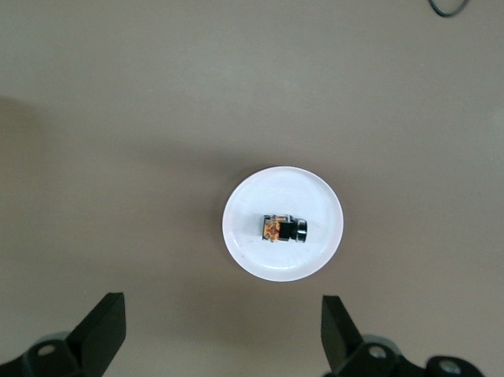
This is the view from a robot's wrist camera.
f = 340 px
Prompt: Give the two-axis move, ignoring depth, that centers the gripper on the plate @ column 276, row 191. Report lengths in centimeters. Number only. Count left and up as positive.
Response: -5.6, +0.4

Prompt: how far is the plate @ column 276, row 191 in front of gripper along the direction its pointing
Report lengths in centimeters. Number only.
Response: 35.5

